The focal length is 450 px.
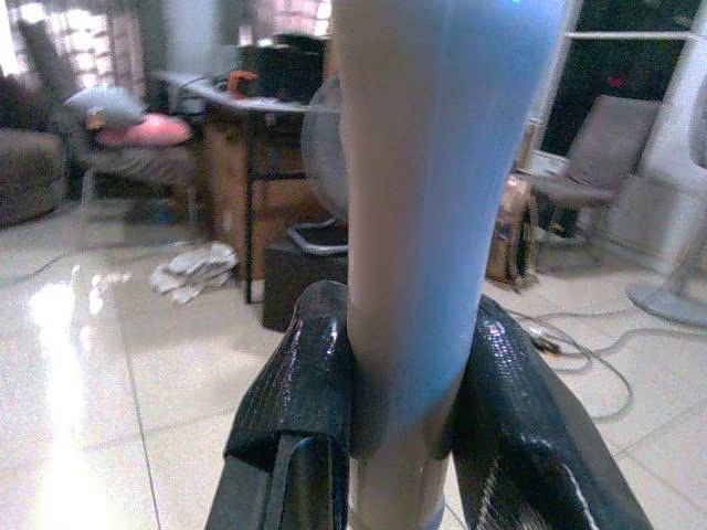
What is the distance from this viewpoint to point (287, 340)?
0.069 m

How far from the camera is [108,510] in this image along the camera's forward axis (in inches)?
31.97

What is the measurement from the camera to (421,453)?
0.250 ft

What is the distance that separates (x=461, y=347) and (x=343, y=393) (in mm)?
20

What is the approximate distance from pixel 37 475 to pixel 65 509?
0.351 feet

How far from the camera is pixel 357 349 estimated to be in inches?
2.68

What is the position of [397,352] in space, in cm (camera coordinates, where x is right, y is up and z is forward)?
(0.6, -1.2, 6.4)

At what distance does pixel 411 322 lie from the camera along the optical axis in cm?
6.1

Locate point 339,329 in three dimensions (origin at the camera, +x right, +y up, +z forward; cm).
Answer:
(-0.3, -1.0, 7.0)

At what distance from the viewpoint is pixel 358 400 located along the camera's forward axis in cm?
7.2

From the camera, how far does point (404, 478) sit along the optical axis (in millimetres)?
79

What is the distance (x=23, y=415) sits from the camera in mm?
968

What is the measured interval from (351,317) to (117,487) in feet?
3.269

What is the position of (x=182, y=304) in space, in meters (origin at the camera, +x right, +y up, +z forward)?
(-0.551, -0.126, 1.421)

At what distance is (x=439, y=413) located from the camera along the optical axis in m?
0.071

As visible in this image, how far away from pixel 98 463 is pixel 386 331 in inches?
41.31

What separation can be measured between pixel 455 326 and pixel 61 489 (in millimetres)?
1040
